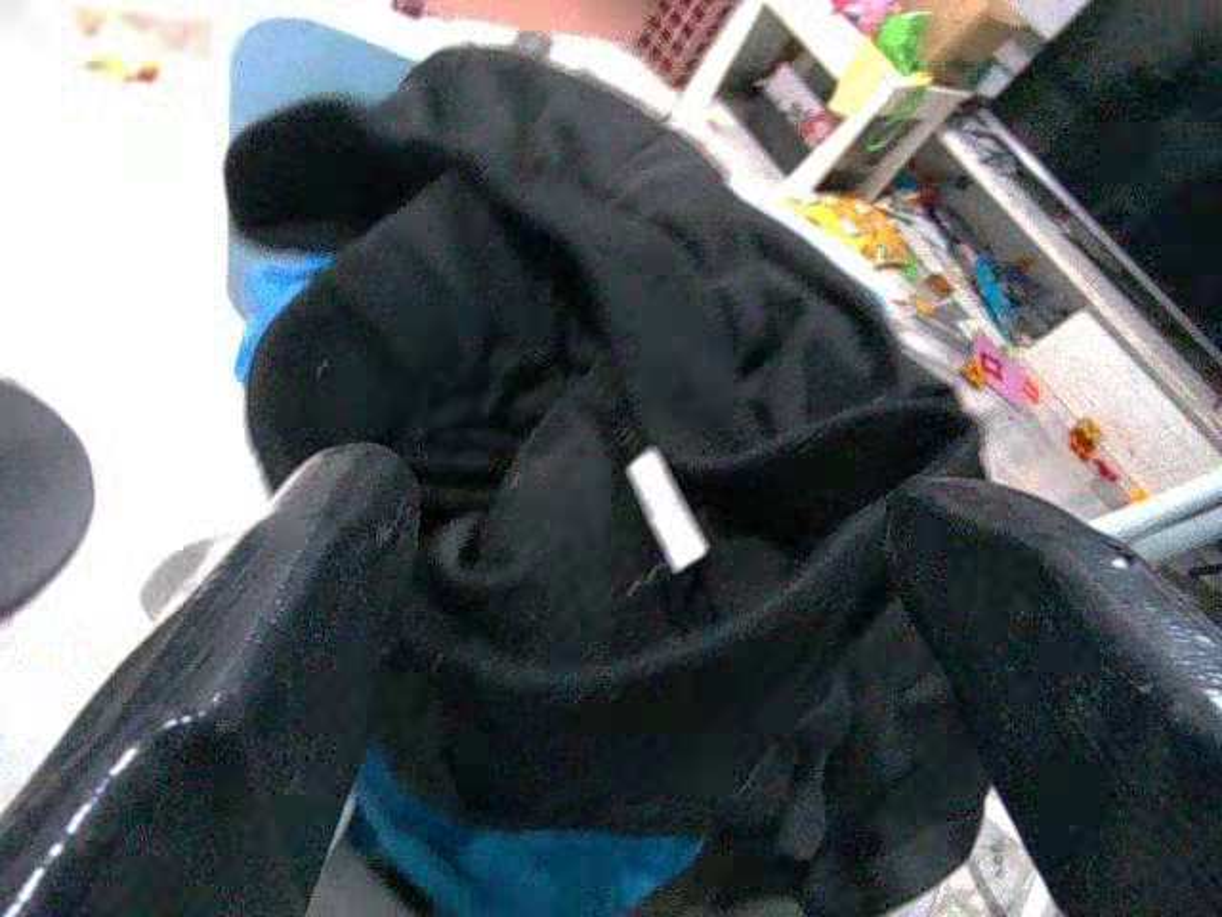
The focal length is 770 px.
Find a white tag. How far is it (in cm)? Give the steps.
Position in the image: (665, 511)
Opposite edges: (639, 455), (693, 565)
Span in the image = √((693 − 639)² + (565 − 455)²) = 123 px
Physical span ≈ 3.0 cm
Distance from the camera = focal length × physical span ÷ span in the image = 770 × 3.0 ÷ 123 = 18.8 cm
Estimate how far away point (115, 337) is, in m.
0.891
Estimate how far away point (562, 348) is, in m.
0.212
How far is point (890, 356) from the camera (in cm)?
22.9
